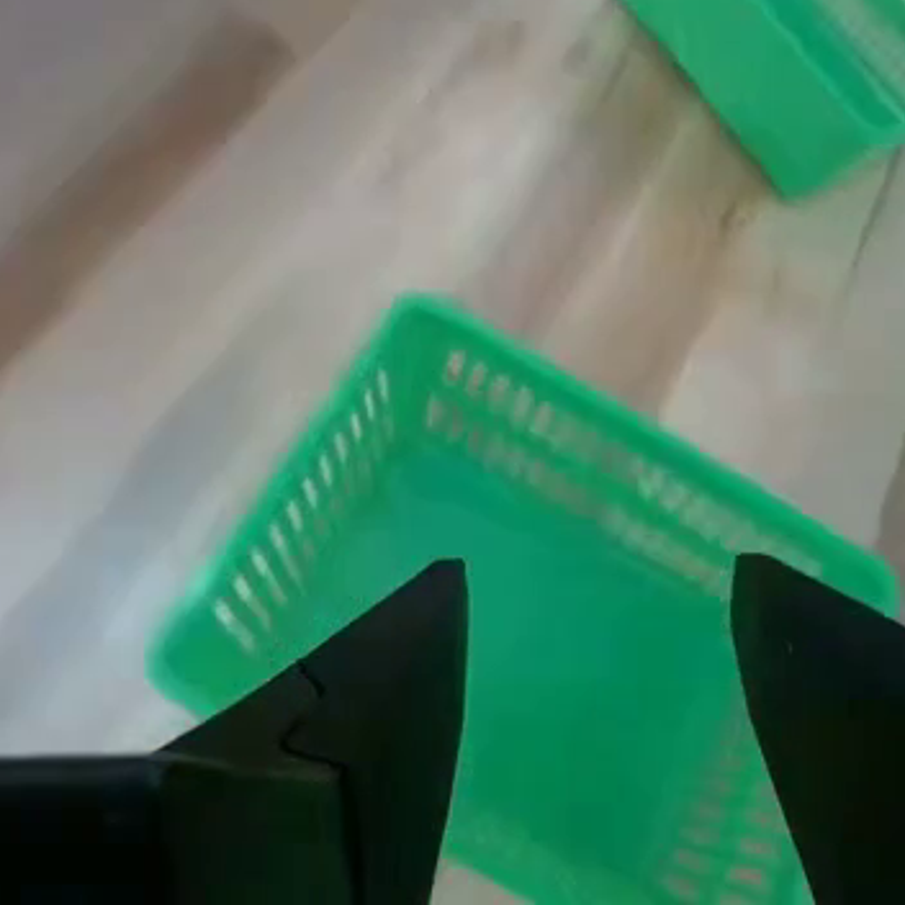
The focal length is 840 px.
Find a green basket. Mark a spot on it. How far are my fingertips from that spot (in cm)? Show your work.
Where the fingertips would meet: pixel (599, 596), depth ≈ 11.0 cm
Green basket: pixel (471, 458), depth ≈ 25.7 cm
Forward = object depth − fingertip depth = 25.7 − 11.0 = 14.7 cm
Right of the fingertips ≈ -2.6 cm
Down from the fingertips ≈ -1.6 cm
Straight-line distance = √(forward² + right² + down²) = √(14.7² + (-2.6)² + (-1.6)²) = 15.0 cm
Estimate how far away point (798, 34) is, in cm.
38.0
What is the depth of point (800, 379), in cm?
30.9
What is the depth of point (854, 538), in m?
0.29
